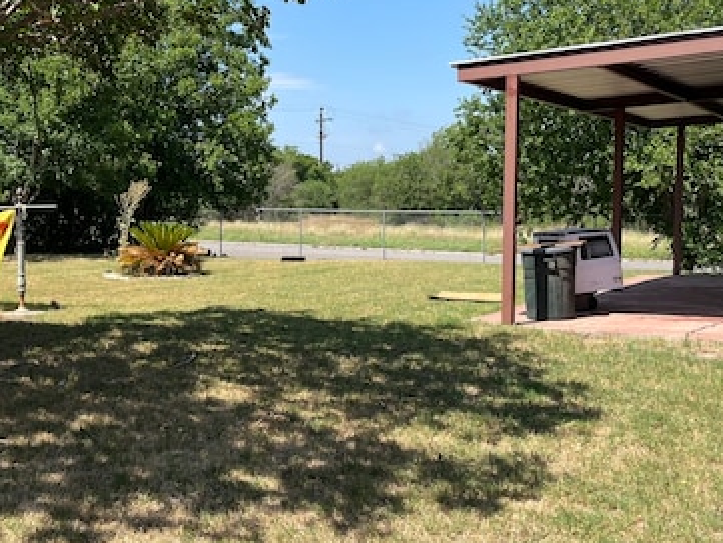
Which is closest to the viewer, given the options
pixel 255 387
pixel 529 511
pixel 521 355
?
pixel 529 511

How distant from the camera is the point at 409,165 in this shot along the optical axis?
60.8m

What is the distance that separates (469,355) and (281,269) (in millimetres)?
11397

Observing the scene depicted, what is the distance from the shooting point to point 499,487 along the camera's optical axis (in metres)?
4.70

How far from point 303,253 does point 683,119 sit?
1400cm

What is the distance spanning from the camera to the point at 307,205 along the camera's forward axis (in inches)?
2371

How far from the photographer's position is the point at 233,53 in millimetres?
26012

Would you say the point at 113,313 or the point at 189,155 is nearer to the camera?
the point at 113,313

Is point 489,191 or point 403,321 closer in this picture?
point 403,321

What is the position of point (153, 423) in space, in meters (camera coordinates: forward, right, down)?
(5.71, -1.30, 0.95)

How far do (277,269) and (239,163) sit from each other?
738cm

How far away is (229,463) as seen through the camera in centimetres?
494

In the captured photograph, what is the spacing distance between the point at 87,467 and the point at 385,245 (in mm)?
24200

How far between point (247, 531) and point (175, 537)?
12.4 inches

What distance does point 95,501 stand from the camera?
4.25 metres

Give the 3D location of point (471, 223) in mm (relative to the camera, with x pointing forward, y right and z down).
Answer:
(26821, 3073, -1364)

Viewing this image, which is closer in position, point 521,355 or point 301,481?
point 301,481

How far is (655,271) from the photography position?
69.6 ft

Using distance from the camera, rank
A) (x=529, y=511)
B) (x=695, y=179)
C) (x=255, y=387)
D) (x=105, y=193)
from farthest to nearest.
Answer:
(x=105, y=193)
(x=695, y=179)
(x=255, y=387)
(x=529, y=511)

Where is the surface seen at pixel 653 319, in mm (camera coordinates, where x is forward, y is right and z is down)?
(10673, 3190, 528)

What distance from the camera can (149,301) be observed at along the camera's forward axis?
509 inches

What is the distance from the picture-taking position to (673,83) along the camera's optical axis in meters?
12.1

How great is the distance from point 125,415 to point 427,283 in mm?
10519
